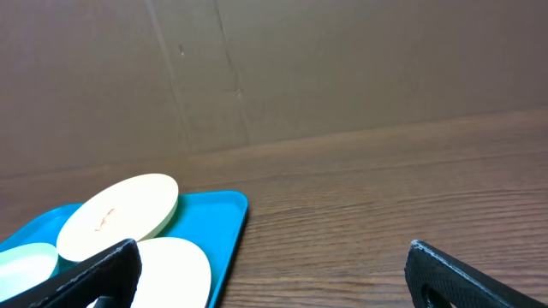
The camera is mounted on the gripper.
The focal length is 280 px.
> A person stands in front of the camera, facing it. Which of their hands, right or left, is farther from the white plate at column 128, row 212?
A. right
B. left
B.
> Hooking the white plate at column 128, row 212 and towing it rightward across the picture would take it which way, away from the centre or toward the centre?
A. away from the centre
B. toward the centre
B.
